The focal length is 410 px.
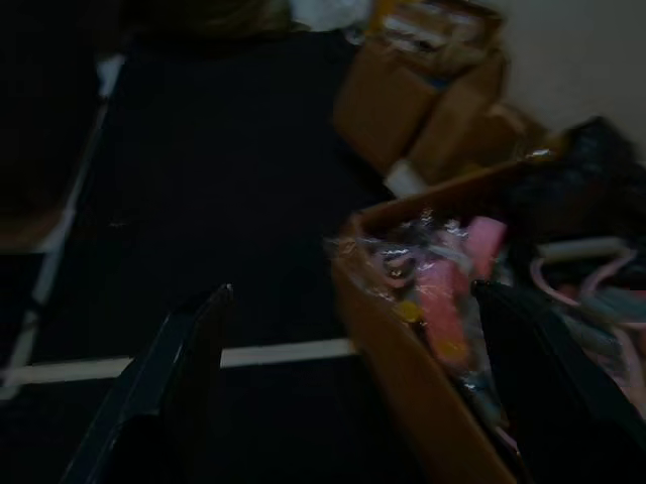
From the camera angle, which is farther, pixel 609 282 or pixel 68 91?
pixel 68 91

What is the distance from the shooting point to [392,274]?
498mm

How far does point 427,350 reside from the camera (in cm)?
47.3

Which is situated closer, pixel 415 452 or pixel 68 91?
pixel 415 452

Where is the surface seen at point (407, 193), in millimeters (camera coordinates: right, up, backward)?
(179, 96, -881)

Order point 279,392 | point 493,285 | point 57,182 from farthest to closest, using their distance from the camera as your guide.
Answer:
point 57,182
point 279,392
point 493,285

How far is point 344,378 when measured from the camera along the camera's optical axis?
0.732 m

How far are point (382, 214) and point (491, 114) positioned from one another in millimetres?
355

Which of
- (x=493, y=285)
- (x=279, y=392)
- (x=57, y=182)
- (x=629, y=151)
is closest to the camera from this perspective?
(x=493, y=285)

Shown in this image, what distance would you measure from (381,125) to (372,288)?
1.706 ft

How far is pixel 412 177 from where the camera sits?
0.876 meters

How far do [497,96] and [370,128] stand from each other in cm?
28.4

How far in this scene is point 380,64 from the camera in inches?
35.14

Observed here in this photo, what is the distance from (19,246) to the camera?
854 millimetres

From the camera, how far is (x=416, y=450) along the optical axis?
62.5cm

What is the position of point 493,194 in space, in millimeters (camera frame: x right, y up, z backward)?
(265, 68, -639)

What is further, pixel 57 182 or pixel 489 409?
pixel 57 182

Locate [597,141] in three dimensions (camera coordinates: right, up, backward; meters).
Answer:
(0.377, 0.133, -0.559)

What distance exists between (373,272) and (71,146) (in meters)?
0.837

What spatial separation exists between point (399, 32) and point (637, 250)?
614mm

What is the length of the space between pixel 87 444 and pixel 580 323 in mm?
536

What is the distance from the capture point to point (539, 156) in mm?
625

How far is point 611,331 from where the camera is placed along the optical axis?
445 mm
